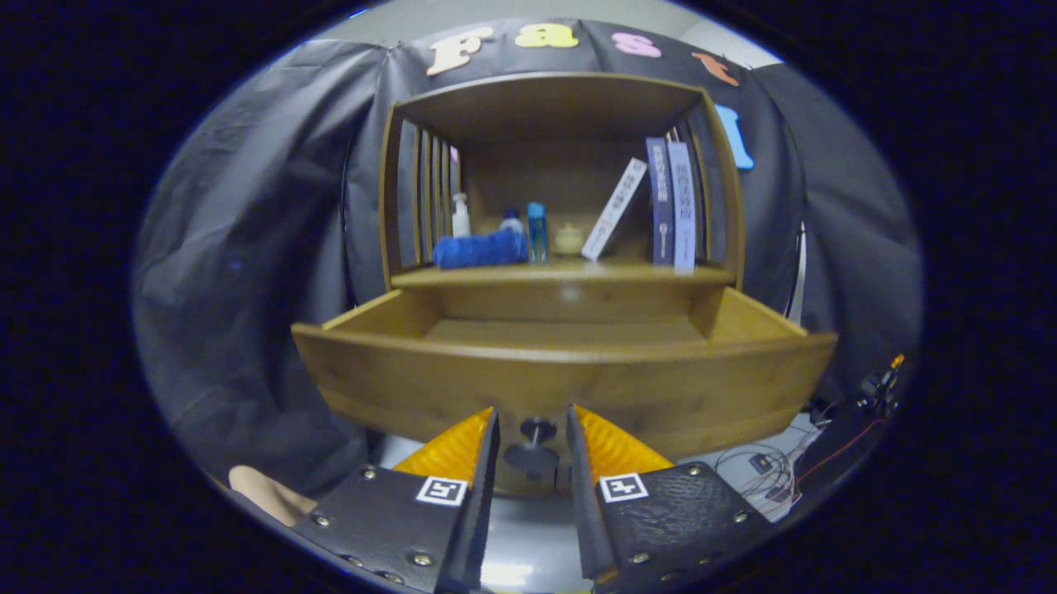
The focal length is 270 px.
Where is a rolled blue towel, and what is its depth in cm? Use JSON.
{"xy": [479, 249], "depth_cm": 44.3}
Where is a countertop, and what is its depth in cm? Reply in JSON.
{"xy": [570, 274], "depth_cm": 36.2}
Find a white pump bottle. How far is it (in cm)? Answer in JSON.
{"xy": [460, 216], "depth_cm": 58.3}
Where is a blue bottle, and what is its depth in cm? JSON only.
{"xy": [537, 233], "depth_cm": 58.7}
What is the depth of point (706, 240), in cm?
39.0
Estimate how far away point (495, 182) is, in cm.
63.9
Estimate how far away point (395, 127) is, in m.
0.315
